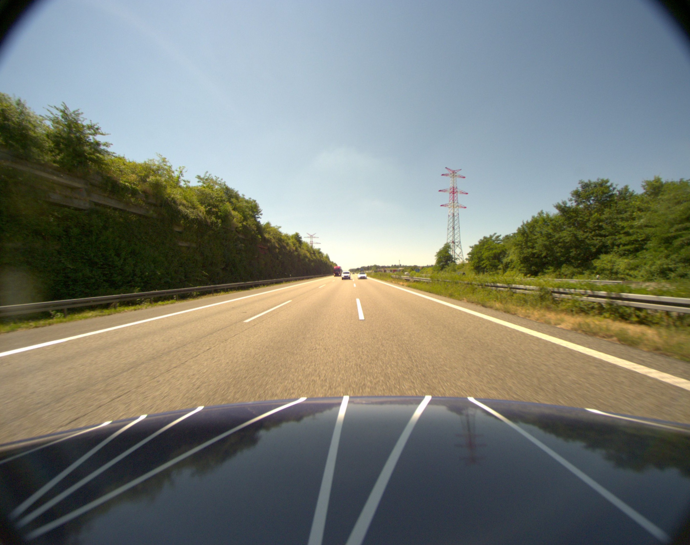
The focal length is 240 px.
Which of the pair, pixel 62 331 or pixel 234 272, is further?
pixel 234 272

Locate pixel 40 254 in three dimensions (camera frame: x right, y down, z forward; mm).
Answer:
(-14027, -966, 11121)

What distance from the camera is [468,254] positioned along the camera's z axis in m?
58.9

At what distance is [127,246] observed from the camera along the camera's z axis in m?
15.4

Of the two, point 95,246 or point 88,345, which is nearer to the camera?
point 88,345

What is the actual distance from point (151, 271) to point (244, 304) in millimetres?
7828

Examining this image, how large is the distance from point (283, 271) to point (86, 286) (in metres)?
35.1

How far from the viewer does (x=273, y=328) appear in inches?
291

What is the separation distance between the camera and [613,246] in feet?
94.6

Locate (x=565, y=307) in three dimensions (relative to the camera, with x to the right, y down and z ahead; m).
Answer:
(6.85, 1.01, 7.57)

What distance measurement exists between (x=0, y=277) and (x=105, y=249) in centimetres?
445

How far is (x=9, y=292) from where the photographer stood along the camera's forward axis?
388 inches

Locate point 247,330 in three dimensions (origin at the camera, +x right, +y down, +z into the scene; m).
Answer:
(-2.98, 1.65, 7.28)

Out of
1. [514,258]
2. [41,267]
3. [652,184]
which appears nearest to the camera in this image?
[41,267]

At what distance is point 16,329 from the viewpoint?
7798 mm

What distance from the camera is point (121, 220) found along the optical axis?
1516cm

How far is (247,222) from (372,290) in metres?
25.2

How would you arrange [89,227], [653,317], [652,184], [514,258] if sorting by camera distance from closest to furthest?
[653,317], [89,227], [652,184], [514,258]

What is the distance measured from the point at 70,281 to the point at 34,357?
940cm

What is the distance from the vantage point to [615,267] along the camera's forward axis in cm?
2706

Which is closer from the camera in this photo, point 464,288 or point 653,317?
point 653,317

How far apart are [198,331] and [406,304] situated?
8.45 m

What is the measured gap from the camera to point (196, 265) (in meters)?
21.7
